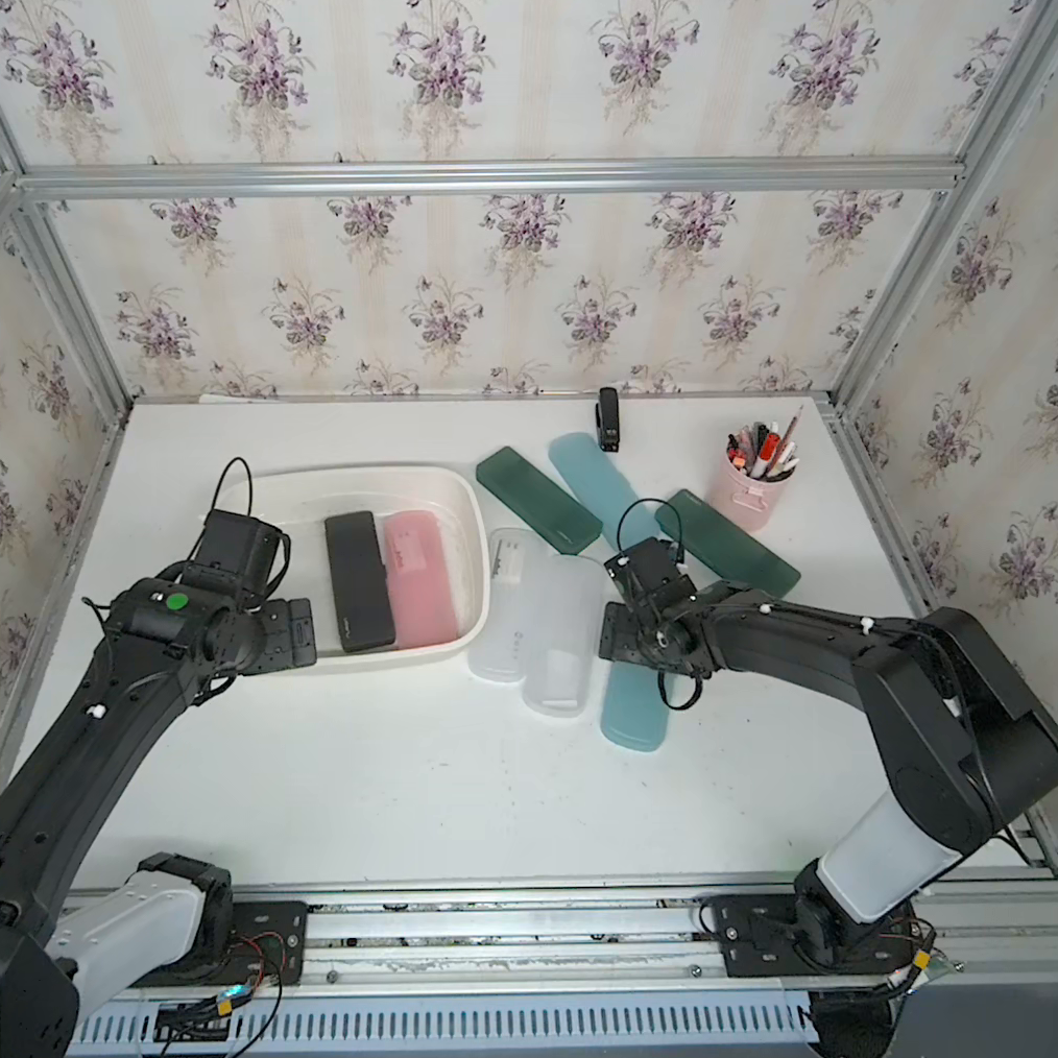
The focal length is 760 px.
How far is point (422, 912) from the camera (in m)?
0.776
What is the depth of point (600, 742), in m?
0.881
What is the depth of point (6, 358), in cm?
98.1
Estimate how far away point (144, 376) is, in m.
1.223
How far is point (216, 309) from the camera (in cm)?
114.1
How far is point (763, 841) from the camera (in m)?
0.813
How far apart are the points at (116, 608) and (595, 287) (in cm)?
82.8
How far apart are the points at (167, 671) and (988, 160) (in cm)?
108.3
